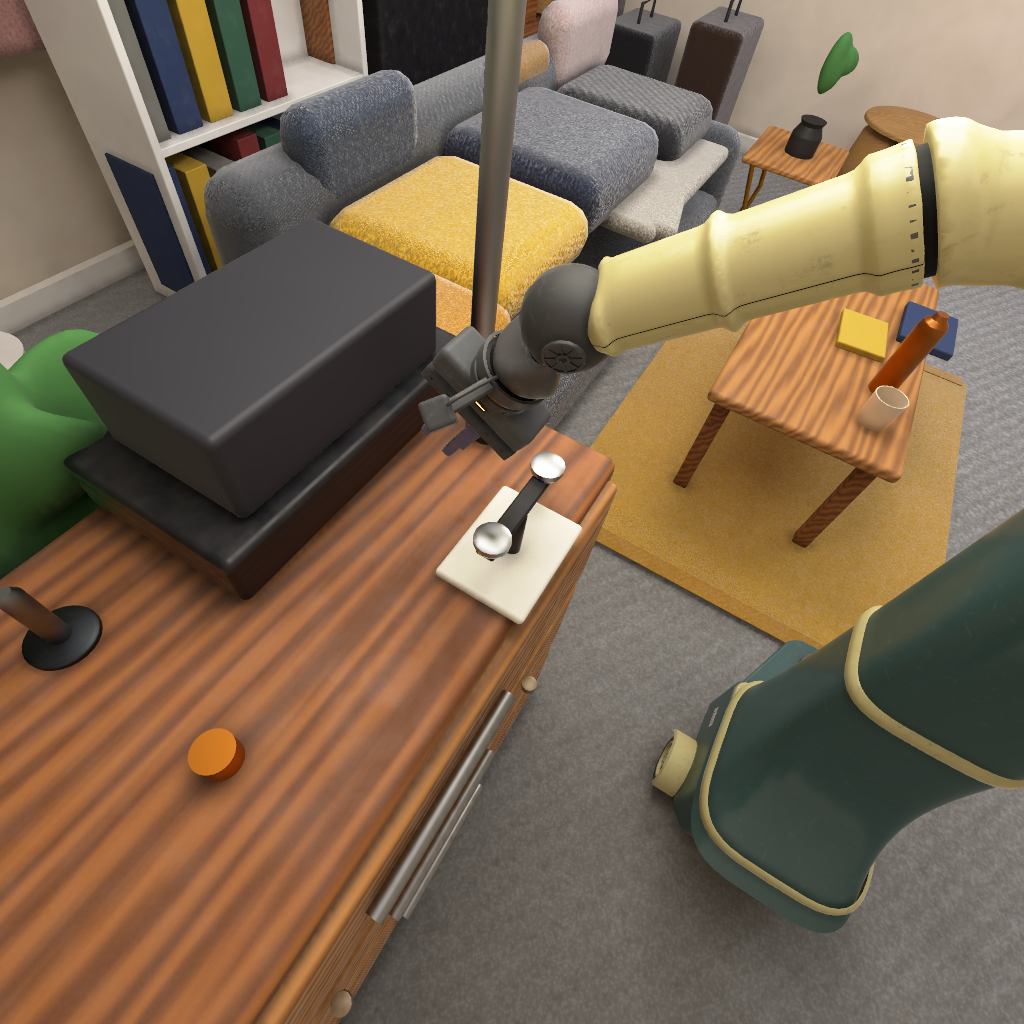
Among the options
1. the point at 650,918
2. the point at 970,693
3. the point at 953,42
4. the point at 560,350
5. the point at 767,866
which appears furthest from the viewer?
the point at 953,42

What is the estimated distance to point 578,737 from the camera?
1471mm

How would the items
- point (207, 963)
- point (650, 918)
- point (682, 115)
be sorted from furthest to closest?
point (682, 115) → point (650, 918) → point (207, 963)

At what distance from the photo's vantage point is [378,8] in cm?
239.6

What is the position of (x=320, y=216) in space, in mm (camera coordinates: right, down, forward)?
(-530, -818, 1558)

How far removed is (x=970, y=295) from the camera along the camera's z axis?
3.02 meters

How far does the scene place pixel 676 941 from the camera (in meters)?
1.24

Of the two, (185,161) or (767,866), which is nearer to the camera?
(767,866)

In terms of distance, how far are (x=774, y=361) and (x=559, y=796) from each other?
138.9 cm

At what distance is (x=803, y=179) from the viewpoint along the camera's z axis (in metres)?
2.58

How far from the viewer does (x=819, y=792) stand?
1031mm

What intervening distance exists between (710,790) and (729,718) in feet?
0.54

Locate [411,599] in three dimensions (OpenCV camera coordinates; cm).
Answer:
(-11.5, 10.0, 64.5)

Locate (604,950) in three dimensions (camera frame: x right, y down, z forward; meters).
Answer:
(0.200, 0.948, 1.218)

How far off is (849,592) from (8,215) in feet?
10.43

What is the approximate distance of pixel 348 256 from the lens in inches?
26.74

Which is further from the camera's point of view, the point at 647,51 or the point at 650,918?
the point at 647,51

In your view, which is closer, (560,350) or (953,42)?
(560,350)

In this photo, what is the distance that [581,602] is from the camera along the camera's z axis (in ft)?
5.58

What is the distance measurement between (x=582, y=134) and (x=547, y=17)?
0.69 m

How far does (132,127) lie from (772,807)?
248.3 cm

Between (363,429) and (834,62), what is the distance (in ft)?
9.58

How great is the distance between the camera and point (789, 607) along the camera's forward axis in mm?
1755
